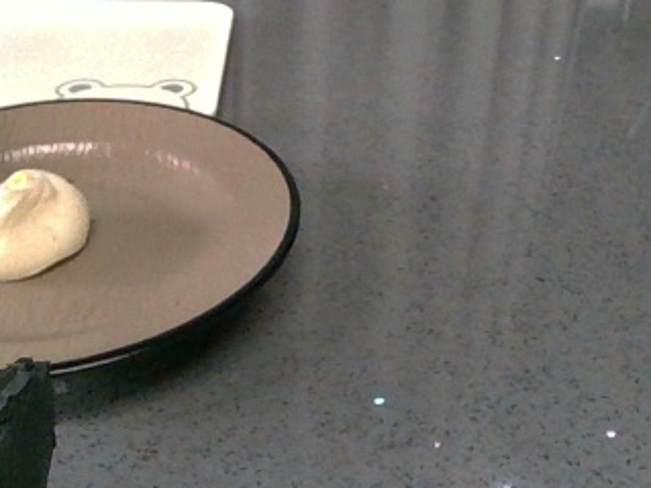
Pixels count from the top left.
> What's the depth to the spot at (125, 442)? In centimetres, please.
It's 31 centimetres away.
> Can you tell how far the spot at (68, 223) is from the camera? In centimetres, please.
The camera is 35 centimetres from the spot at (68, 223).
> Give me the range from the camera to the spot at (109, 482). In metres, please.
0.29 metres.
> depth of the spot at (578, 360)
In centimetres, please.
It's roughly 36 centimetres from the lens.
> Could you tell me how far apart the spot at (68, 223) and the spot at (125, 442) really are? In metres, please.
That's roughly 0.10 metres.
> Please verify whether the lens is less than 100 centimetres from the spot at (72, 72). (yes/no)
Yes
